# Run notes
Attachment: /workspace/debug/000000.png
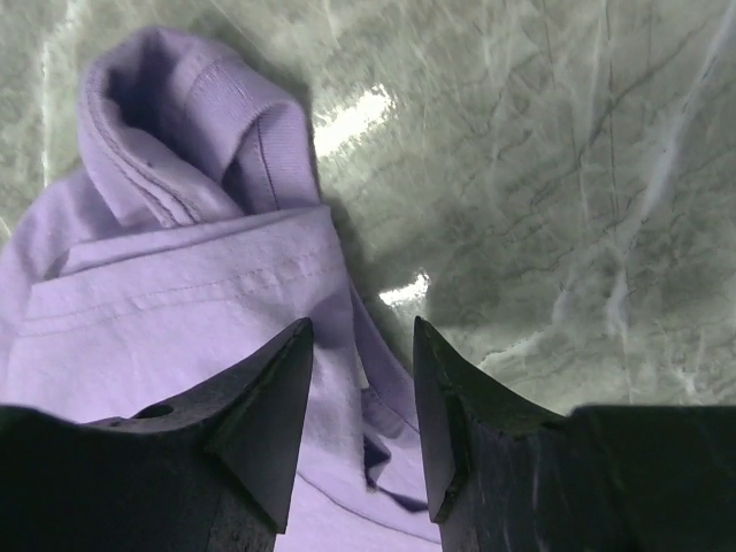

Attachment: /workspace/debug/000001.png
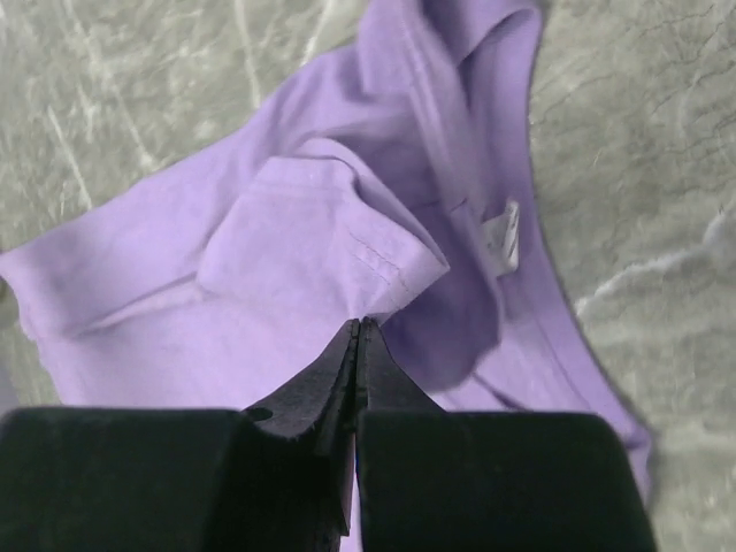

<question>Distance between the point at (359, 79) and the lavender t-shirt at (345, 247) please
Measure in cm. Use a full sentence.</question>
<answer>From the point at (359, 79) to the lavender t-shirt at (345, 247) it is 7.5 centimeters.</answer>
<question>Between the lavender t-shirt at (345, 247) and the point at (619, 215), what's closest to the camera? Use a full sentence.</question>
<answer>Of the lavender t-shirt at (345, 247) and the point at (619, 215), the camera is closer to the point at (619, 215).</answer>
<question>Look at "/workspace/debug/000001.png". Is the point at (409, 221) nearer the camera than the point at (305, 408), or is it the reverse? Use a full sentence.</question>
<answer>When the point at (409, 221) and the point at (305, 408) are compared by distance to the camera, the closer is the point at (305, 408).</answer>
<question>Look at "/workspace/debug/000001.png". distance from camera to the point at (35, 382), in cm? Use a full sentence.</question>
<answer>The range from the camera to the point at (35, 382) is 63.9 centimeters.</answer>
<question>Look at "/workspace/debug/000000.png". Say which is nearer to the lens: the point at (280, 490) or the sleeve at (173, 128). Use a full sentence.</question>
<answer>Weighing the point at (280, 490) against the sleeve at (173, 128) for camera distance, the nearer is the point at (280, 490).</answer>
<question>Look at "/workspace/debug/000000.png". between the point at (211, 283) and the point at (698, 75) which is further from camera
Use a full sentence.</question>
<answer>Measured from the camera, the farther of the point at (211, 283) and the point at (698, 75) is the point at (211, 283).</answer>
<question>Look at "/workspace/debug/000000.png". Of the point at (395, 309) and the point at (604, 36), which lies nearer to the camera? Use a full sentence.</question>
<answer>Measured from the camera, the closer of the point at (395, 309) and the point at (604, 36) is the point at (604, 36).</answer>
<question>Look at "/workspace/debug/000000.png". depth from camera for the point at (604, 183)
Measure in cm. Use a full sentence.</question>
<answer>The point at (604, 183) appears at a camera distance of 11.9 centimeters.</answer>
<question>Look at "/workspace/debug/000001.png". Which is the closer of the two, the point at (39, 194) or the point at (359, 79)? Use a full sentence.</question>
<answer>Measured from the camera, the closer of the point at (39, 194) and the point at (359, 79) is the point at (359, 79).</answer>
